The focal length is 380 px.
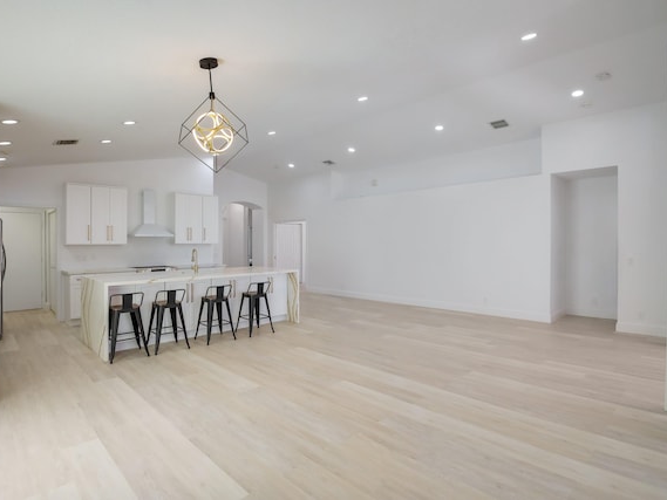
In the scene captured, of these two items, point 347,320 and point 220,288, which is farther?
point 347,320

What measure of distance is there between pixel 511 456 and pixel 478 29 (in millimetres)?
3492

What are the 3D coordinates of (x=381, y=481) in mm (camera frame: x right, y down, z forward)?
(257, 1248, 2061)

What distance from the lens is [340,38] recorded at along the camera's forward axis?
3113mm

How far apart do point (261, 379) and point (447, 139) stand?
5.58 metres

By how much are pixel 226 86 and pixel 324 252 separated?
20.9 ft

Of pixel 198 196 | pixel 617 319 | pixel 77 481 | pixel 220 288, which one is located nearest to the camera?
pixel 77 481

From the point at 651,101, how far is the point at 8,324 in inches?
392

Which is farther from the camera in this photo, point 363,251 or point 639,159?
point 363,251

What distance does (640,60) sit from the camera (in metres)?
4.48

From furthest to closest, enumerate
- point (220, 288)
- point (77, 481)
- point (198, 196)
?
1. point (198, 196)
2. point (220, 288)
3. point (77, 481)

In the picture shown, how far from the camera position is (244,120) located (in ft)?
17.4

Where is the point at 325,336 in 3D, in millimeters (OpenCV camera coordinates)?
(-118, 1209, 5319)

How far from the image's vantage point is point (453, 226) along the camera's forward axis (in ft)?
24.3

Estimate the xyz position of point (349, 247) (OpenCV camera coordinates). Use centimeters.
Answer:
(39, -6, 924)

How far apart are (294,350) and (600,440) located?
301 centimetres

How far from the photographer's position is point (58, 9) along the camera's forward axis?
2.02 metres

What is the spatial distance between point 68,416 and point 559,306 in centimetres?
710

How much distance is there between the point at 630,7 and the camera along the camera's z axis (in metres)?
3.62

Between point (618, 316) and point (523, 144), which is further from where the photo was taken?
point (523, 144)

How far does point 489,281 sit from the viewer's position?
696 cm

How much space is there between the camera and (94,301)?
457 centimetres

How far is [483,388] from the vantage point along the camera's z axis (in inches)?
136
